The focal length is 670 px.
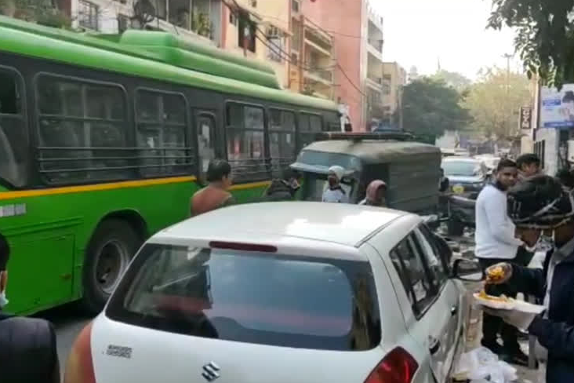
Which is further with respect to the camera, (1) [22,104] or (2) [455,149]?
(2) [455,149]

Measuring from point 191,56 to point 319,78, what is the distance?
130 feet

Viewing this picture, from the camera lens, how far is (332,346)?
284 centimetres

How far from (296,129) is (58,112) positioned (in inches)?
245

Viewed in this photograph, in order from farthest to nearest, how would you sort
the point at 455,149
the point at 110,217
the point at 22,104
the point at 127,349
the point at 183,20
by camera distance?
the point at 455,149
the point at 183,20
the point at 110,217
the point at 22,104
the point at 127,349

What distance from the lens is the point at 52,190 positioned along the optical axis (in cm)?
625

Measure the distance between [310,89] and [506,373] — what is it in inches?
1591

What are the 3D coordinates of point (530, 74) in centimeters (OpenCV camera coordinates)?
(205, -98, 566)

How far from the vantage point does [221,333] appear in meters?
2.96

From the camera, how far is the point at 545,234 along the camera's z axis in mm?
2943

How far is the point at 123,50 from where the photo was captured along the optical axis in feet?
26.0

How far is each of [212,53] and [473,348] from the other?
6539 mm

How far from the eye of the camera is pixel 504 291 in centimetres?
556

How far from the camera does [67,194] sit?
6.44m

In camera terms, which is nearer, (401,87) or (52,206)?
(52,206)

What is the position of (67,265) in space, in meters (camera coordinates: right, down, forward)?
(-2.11, 0.71, 6.46)

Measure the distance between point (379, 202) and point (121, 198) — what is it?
277 cm

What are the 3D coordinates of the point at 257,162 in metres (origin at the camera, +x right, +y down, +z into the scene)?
(-0.47, -0.47, 10.71)

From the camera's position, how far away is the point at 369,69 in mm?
65940

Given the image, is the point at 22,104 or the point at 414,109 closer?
the point at 22,104

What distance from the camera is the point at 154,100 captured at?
797cm

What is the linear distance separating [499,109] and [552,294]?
6366 centimetres

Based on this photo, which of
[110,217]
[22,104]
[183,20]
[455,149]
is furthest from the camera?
[455,149]
